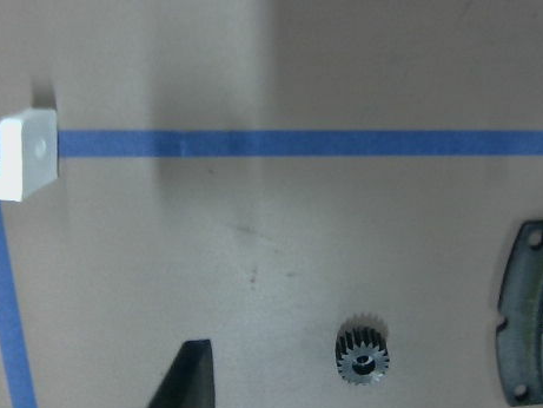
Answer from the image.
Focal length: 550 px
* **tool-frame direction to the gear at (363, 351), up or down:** down
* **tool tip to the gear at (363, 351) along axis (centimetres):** 6
